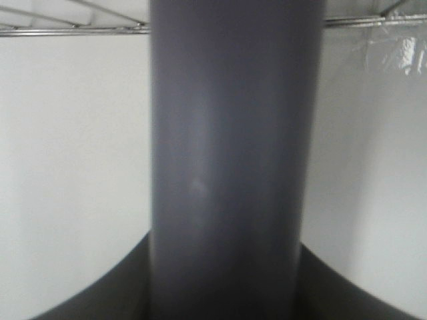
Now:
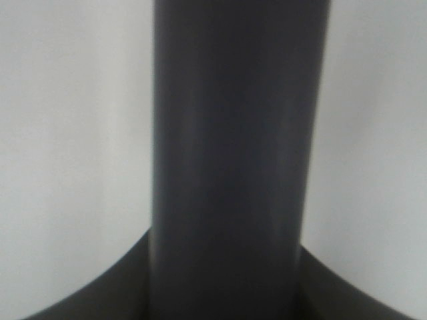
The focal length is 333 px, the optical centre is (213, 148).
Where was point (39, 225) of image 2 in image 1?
out of view
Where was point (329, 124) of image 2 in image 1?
[374, 290]
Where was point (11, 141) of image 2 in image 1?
[53, 276]
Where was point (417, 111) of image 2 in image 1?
out of view
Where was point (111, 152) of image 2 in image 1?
hidden
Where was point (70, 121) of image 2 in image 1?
[95, 264]
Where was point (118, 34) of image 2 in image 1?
[127, 193]
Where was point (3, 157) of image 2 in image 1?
[49, 288]
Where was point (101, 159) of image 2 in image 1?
hidden
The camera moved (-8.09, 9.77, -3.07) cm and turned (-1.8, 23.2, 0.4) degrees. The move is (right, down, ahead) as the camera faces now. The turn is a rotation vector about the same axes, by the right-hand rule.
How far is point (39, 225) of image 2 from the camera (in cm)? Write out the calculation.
Match in image 1: out of view, so can't triangulate
Estimated depth ≈ 24.5 cm
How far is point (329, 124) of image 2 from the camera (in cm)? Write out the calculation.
Match in image 1: (374, 290)
Lens distortion: small
Without the rotation = (374, 290) rotated by (1.8, -23.2, -0.4) degrees = (228, 264)
Shift in y = 264 - 124 = 140 px
Pixels from centre = 264 - 148 = 116 px
Depth = (focal length · move down - pixels from centre · move ahead) / shift = (333 · 9.77 - 116 · (-3.07)) / 140 = (3253.41 - (-356.12)) / 140 = 3609.53 / 140 = 25.8 cm
